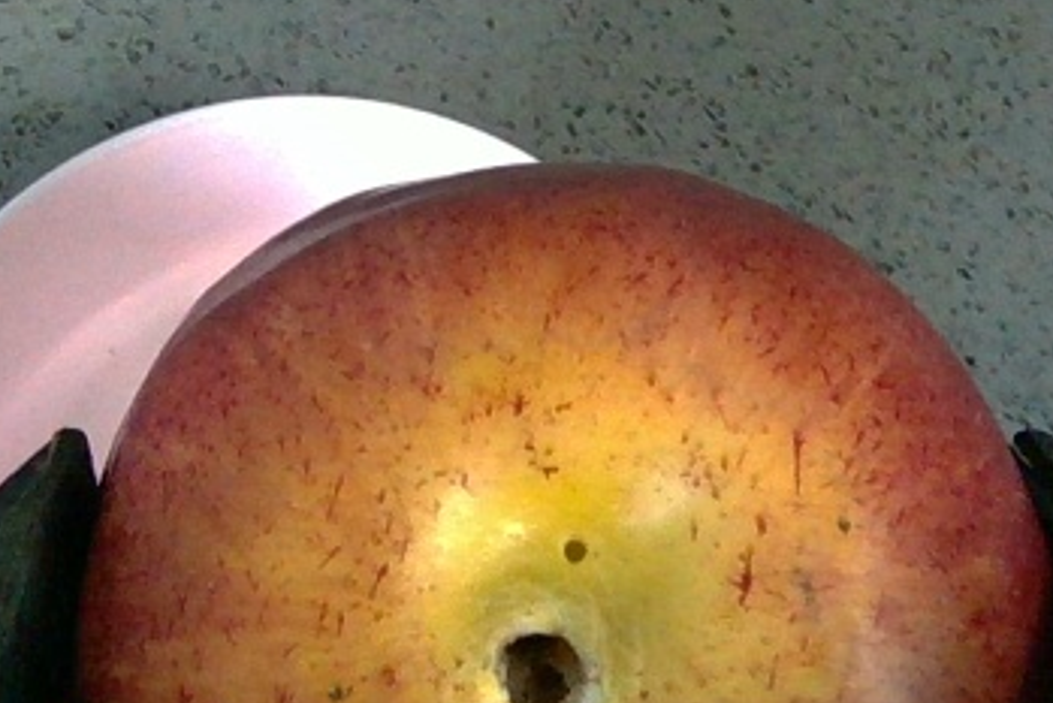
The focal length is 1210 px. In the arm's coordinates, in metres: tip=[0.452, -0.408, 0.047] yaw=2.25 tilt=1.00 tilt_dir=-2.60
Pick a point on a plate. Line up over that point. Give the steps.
Plate: pixel (40, 327)
Going straight down, the gripper lands at: (529, 479)
Gap right in the picture ≈ -0.047 m
Gap up in the picture ≈ 0.034 m
Picture right, in the arm's axes = (cos(yaw), sin(yaw)) = (cos(2.25), sin(2.25)) = (-0.628, 0.778)
Picture up, in the arm's axes = (-sin(yaw), cos(yaw)) = (-0.778, -0.628)
Move = gap right * picture right + gap up * picture up = -0.047 * (-0.628, 0.778) + 0.034 * (-0.778, -0.628) = (0.003, -0.058) m
Goal = tip + move = (0.452, -0.408) + (0.003, -0.058) = (0.455, -0.466) m
Length of the move = sqrt(0.003^2 + (-0.058)^2) = 0.058 m
Lined up to begin with (within 0.02 m)? 0.058 >= 0.02, so no
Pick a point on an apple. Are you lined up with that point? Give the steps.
Apple: pixel (568, 562)
Going straight down, the gripper lands at: (529, 479)
Gap right in the picture ≈ -0.006 m (measured in the arm's xy plane; from this camera angle, the point appears right of the landing spot)
Gap up in the picture ≈ -0.012 m
Picture right, in the arm's axes = (cos(yaw), sin(yaw)) = (cos(2.25), sin(2.25)) = (-0.628, 0.778)
Picture up, in the arm's axes = (-sin(yaw), cos(yaw)) = (-0.778, -0.628)
Move = gap right * picture right + gap up * picture up = -0.006 * (-0.628, 0.778) + (-0.012) * (-0.778, -0.628) = (0.013, 0.003) m
Goal = tip + move = (0.452, -0.408) + (0.013, 0.003) = (0.465, -0.405) m
Length of the move = sqrt(0.013^2 + 0.003^2) = 0.013 m
Lined up (within 0.02 m)? 0.013 < 0.02, so yes
